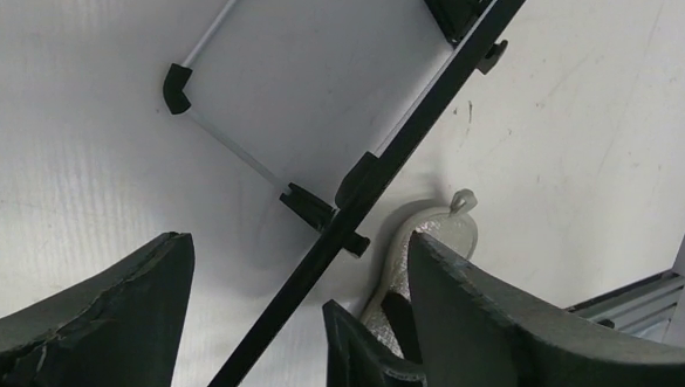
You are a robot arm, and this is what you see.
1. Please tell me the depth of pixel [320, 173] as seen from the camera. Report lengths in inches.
12.9 inches
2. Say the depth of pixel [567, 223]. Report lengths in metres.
0.530 metres
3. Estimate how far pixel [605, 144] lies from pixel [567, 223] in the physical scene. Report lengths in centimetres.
8.7 centimetres
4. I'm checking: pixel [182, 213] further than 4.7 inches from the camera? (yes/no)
Yes
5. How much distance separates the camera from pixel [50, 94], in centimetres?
22.3 centimetres
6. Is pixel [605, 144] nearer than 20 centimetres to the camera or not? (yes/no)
No
